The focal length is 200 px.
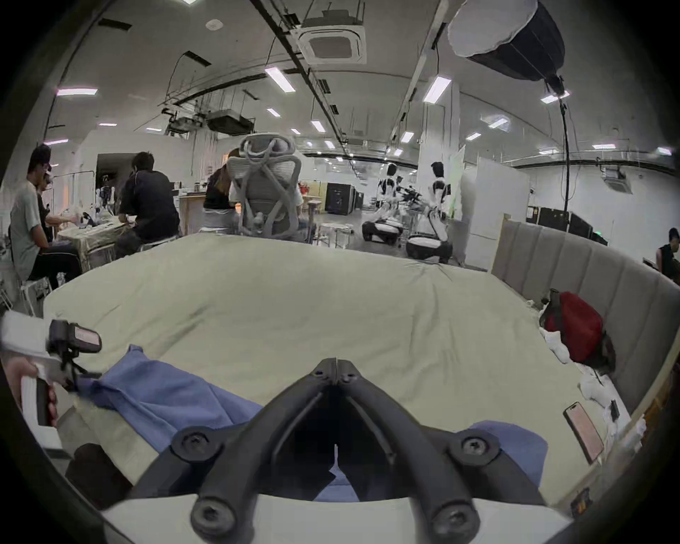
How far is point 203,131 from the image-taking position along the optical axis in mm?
4944

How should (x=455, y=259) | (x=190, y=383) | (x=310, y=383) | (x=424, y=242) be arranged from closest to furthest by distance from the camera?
(x=310, y=383) → (x=190, y=383) → (x=424, y=242) → (x=455, y=259)

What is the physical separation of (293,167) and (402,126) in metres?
6.723

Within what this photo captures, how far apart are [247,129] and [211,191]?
6.153 m

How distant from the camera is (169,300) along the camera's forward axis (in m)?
0.421

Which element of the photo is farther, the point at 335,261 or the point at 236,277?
the point at 335,261

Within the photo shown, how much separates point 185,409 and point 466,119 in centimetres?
797.7

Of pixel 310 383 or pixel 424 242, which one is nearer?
pixel 310 383

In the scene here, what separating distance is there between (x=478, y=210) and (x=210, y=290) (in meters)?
3.283

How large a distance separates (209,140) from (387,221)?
6.862 metres

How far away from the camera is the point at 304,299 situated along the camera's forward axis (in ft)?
1.786

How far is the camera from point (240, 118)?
479.9cm

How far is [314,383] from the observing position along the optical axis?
0.082m

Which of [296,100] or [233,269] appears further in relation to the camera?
[296,100]

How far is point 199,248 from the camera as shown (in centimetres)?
87.7

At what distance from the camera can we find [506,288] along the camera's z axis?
0.785 m

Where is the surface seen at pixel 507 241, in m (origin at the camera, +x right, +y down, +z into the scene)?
(0.923, -0.171, 0.856)

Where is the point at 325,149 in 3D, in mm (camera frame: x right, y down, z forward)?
(-578, -4800, 6934)

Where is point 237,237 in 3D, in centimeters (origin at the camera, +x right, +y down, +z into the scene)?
(-64.1, -22.0, 115.0)

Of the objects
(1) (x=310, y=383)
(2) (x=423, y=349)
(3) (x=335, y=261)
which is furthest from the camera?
(3) (x=335, y=261)

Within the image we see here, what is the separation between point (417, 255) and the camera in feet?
9.277

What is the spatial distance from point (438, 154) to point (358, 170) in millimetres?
3067

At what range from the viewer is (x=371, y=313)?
0.508 m
